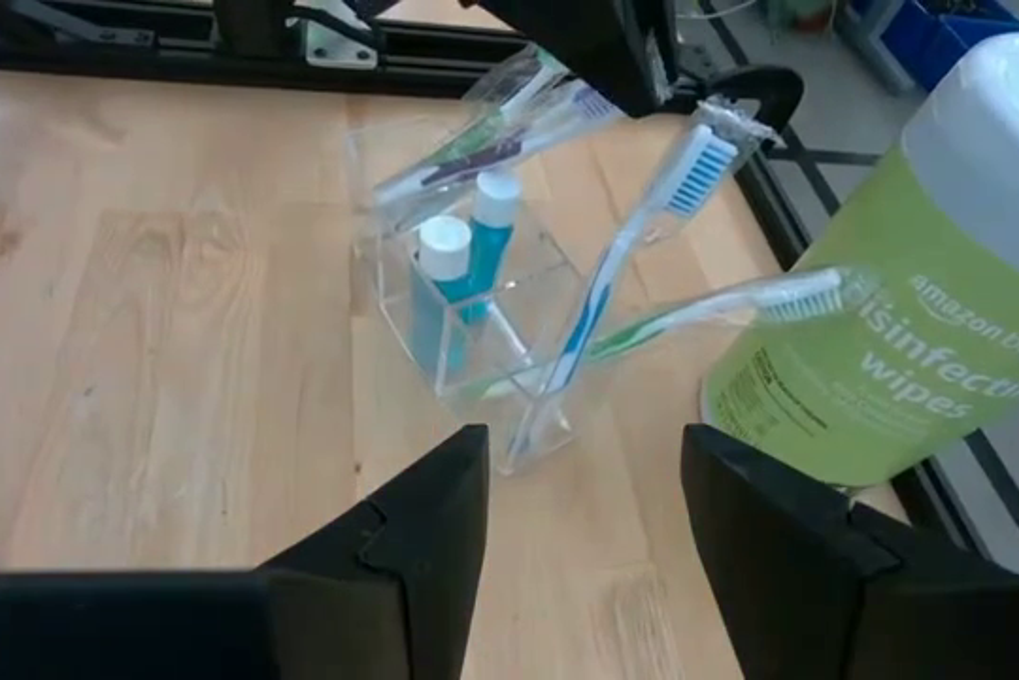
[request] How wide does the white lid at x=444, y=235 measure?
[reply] 2.1 cm.
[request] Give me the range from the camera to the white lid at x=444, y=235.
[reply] 26.8 cm.
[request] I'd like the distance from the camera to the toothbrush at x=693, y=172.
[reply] 19.2 cm.
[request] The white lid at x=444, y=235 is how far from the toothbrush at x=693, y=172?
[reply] 11.7 cm.
